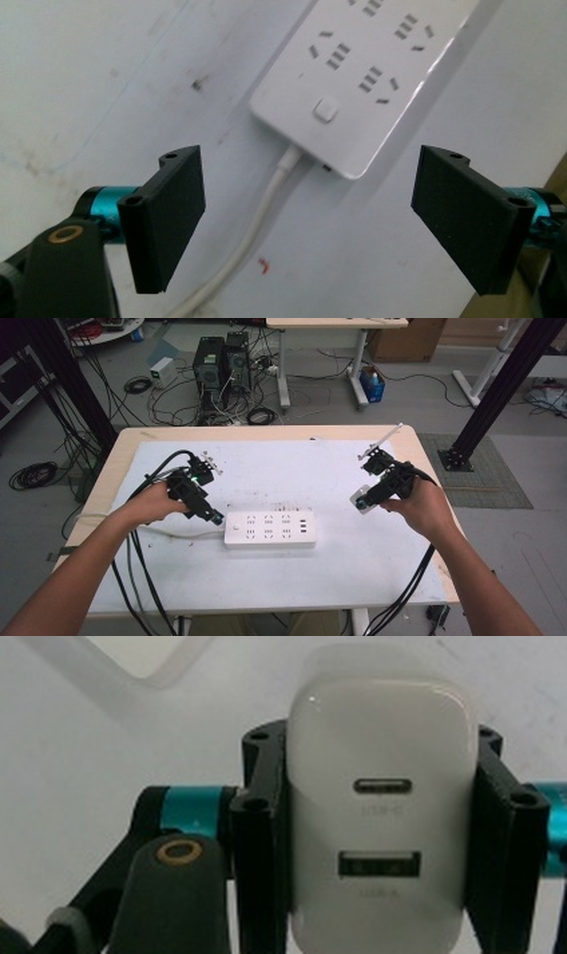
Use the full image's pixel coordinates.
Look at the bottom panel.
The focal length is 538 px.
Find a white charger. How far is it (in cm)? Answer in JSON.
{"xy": [380, 836], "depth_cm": 9.0}
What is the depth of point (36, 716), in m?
0.26
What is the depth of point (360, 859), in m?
0.09
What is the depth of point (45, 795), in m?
0.26
